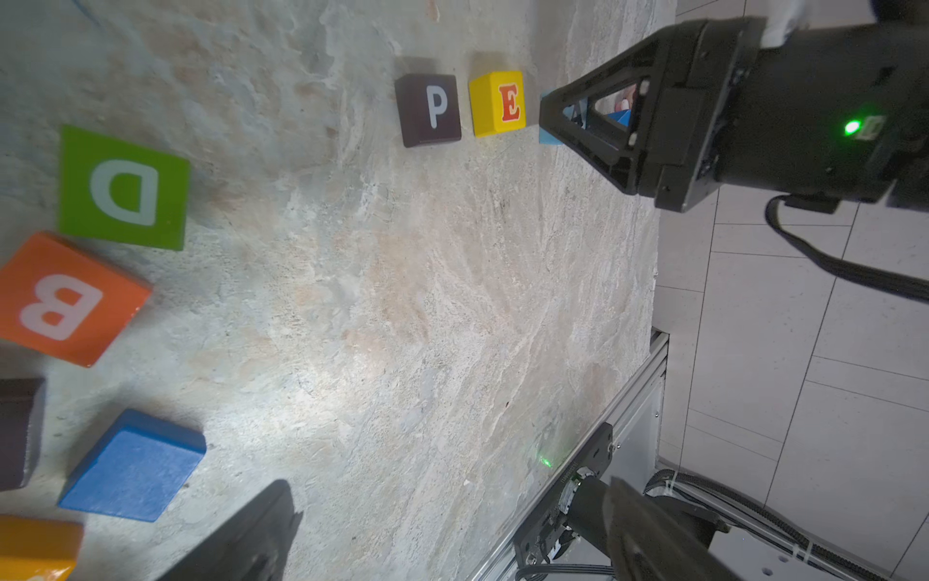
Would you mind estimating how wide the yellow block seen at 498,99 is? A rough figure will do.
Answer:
about 0.03 m
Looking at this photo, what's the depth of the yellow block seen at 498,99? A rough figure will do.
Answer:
about 0.18 m
